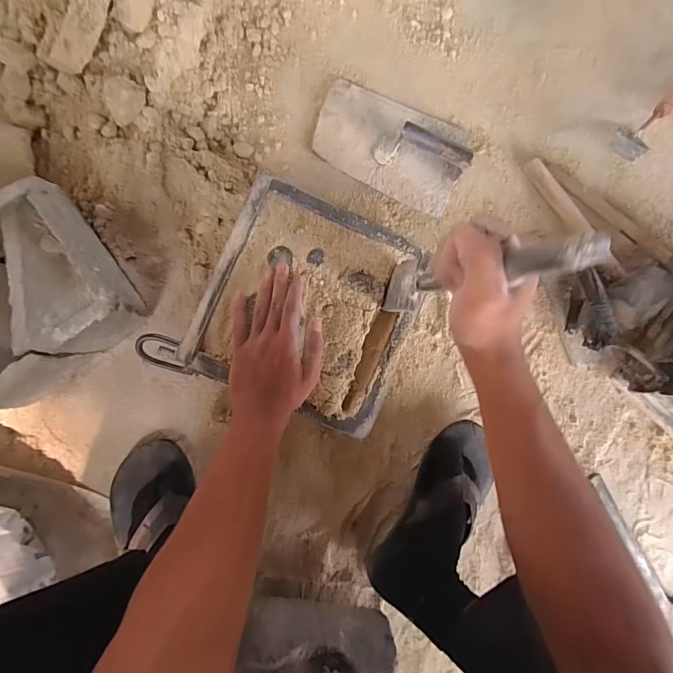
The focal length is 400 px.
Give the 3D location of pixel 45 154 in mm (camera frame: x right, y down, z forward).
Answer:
(-398, -248, 553)

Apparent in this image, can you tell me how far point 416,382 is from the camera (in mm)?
606

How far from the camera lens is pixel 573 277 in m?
0.609

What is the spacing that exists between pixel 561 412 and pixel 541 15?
0.643 m

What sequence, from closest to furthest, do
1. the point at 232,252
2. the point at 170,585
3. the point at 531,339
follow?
1. the point at 170,585
2. the point at 232,252
3. the point at 531,339

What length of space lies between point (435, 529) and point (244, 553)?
0.324 meters

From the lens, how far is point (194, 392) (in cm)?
56.8

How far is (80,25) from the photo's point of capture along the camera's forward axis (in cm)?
46.2

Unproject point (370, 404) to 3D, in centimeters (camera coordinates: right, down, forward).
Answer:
(4.0, 8.0, 47.4)

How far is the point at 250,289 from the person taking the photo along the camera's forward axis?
18.22 inches

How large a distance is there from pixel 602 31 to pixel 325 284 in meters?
0.652

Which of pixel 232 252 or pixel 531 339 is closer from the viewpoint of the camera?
pixel 232 252

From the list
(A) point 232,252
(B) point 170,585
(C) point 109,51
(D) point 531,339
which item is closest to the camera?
(B) point 170,585

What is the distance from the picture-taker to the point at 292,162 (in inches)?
23.39

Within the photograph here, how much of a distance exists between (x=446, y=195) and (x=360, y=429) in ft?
1.236

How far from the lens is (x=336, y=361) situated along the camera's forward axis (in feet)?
1.549

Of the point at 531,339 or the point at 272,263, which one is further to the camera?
the point at 531,339

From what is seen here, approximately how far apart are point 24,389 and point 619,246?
2.744 feet

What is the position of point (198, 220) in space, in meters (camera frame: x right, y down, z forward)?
(-0.193, -0.163, 0.567)

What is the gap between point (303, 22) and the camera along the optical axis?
0.604 meters

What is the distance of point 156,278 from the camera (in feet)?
1.855

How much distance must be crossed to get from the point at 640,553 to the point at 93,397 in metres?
0.835

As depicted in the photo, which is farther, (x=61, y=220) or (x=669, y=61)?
(x=669, y=61)
